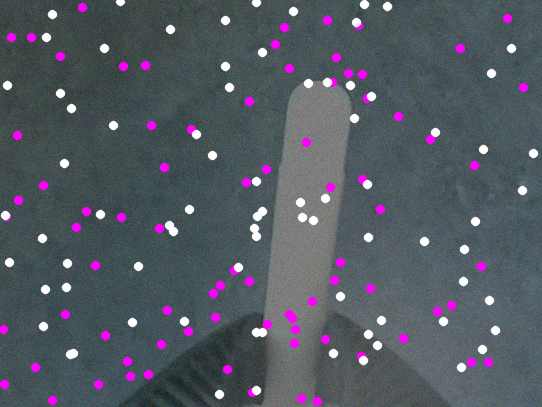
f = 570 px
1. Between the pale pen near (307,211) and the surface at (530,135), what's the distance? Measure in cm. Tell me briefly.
It comes to 12.9 cm.
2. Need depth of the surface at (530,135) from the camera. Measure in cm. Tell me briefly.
It's roughly 20.5 cm from the lens.
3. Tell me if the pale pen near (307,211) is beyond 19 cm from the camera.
no
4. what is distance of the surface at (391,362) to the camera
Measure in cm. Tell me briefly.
10.9 cm, roughly.
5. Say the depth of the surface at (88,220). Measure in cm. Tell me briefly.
Its depth is about 29.6 cm.
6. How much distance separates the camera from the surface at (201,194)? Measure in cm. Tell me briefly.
Roughly 26.8 cm from the viewpoint.
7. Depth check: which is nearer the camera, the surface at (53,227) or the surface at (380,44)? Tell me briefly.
Looks like the surface at (380,44).
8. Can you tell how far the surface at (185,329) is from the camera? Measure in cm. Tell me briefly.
The surface at (185,329) sits about 27.3 cm away.
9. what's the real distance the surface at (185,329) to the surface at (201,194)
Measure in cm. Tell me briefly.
6.5 cm or so.
